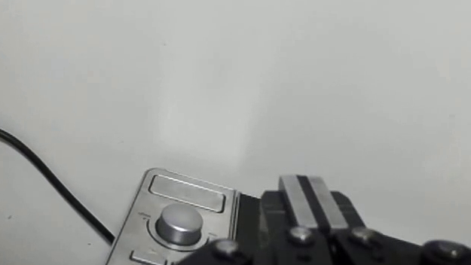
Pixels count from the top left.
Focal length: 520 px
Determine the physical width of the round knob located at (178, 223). approx. 31 mm
